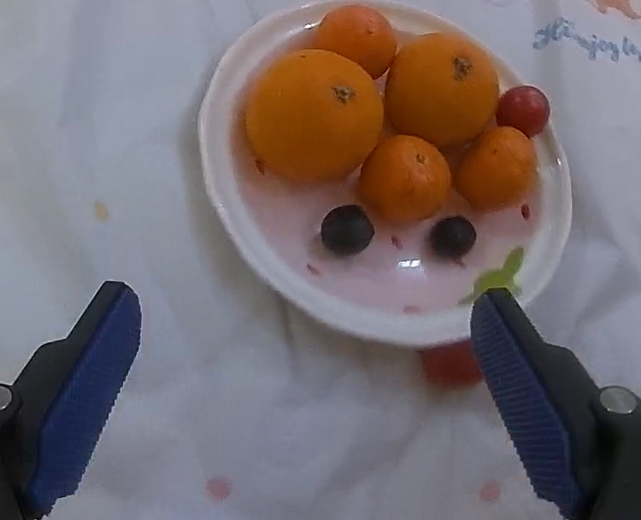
How much further from the camera does pixel (226,84) appear to be than pixel (14,193)? Give it in cm. Tell me briefly.
by 4 cm

i need the depth for pixel (467,306)
Give it in cm. Tell me briefly.
Somewhere near 24 cm.

Where along the depth axis is pixel (344,1), counting from the camera? Give it in cm. Tell me briefly.
Close to 28 cm.

Figure out whether pixel (144,338) or pixel (497,230) is nearer the camera. Tell me briefly.
Should be pixel (144,338).

Give me the depth of pixel (368,35). Give it in cm. Tell me briefly.
Close to 25 cm.

